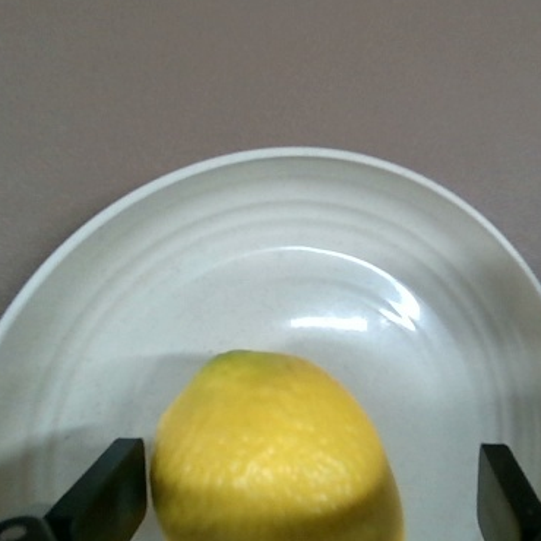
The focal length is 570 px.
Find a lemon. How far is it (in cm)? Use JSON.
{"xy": [274, 477], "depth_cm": 13.0}
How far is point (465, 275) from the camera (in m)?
0.20
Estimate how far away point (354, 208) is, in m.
0.19
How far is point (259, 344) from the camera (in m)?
0.19
